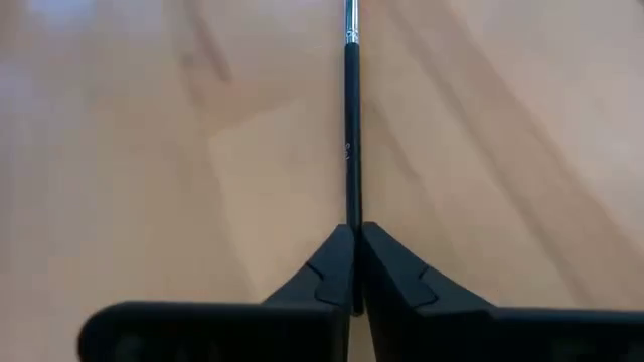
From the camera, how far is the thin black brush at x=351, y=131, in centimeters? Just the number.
11.2

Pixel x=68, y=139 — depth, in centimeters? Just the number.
13.1

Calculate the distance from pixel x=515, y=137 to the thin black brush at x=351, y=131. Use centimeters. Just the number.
5.3

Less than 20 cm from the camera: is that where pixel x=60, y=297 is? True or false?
true

